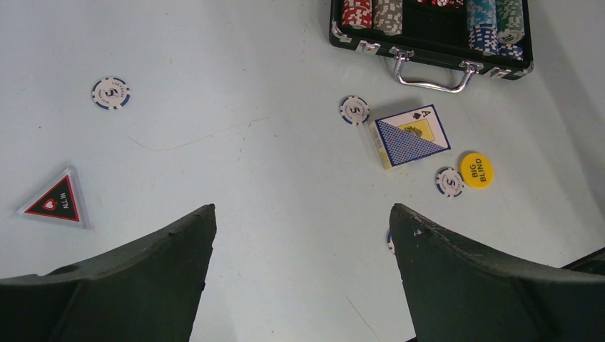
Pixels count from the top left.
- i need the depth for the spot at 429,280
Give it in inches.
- I'd estimate 4.0 inches.
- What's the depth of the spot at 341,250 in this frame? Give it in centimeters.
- Estimated at 37.0 centimeters.
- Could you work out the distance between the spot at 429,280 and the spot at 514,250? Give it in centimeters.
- Somewhere around 39.9 centimeters.
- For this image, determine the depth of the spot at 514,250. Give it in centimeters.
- Roughly 41.1 centimeters.
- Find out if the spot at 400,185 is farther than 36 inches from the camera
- no
